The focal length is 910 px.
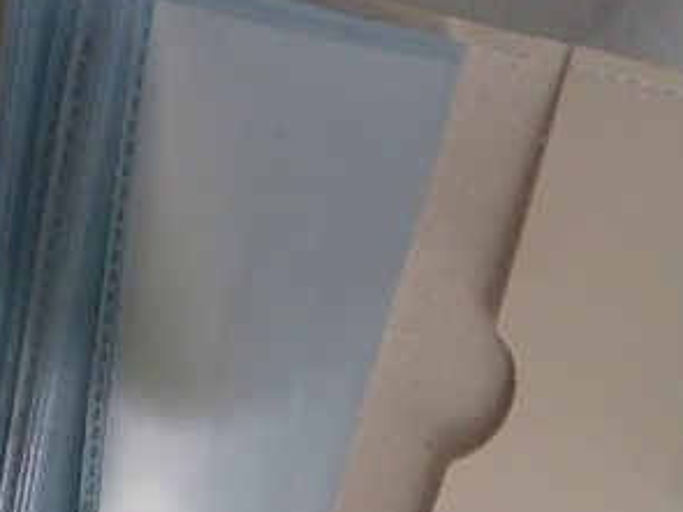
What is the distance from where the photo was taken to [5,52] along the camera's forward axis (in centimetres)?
8.8

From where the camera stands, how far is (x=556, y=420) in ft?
0.48

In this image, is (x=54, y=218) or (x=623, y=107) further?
(x=623, y=107)

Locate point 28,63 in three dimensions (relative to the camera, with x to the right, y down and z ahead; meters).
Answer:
(-0.031, -0.019, 0.090)

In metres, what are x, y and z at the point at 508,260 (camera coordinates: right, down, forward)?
(0.025, 0.001, 0.142)

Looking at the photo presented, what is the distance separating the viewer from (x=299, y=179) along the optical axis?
0.11 m

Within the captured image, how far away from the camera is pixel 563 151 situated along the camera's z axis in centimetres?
13.7

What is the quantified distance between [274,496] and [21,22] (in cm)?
7.7

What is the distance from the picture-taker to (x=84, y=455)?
0.10m

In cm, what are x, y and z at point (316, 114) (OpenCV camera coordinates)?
(-0.3, -1.7, 11.3)

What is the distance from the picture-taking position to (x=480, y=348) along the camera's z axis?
0.15 m

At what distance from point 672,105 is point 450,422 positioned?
0.06m

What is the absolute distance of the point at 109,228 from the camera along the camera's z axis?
0.308 feet

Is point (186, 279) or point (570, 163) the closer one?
point (186, 279)

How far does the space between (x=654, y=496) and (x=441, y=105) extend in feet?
0.24

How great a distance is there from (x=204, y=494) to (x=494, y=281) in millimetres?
55

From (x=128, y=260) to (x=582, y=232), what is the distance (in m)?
0.07

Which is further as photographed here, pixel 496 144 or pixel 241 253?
pixel 496 144

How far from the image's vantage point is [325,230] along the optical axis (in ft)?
0.40

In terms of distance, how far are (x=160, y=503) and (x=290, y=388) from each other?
0.03m

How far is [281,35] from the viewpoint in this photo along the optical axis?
10.5 cm
